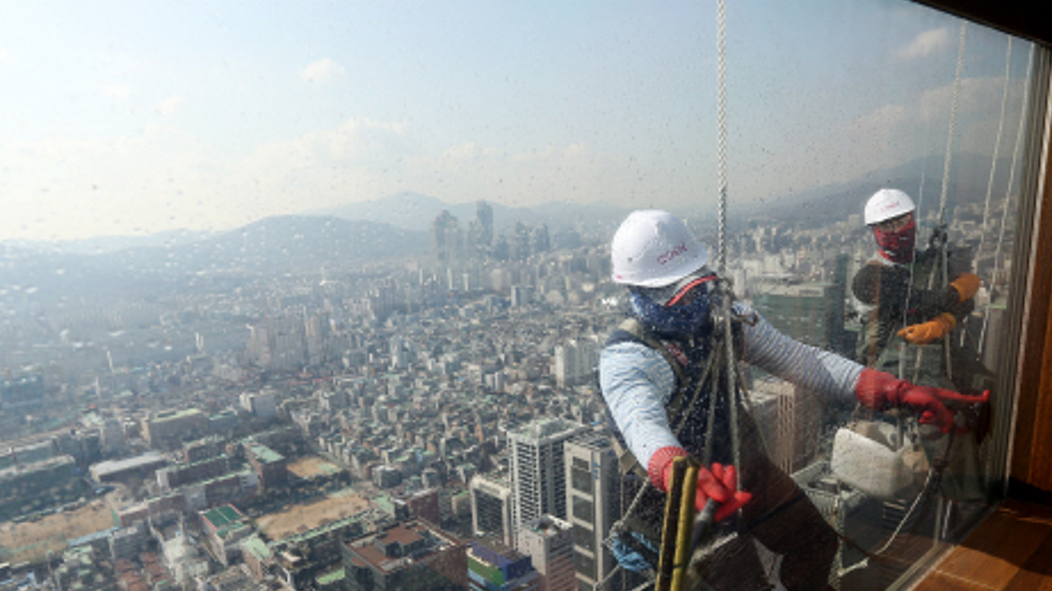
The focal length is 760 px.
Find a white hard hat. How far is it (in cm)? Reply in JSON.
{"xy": [656, 249], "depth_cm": 196.5}
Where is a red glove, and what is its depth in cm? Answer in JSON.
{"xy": [913, 398], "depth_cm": 220.5}
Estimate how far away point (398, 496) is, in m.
2.96
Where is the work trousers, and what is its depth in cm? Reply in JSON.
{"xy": [747, 569], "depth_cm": 222.0}
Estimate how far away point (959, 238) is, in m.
3.24
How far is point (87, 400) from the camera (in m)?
2.09
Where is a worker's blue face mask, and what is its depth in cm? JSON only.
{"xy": [674, 313], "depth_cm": 199.4}
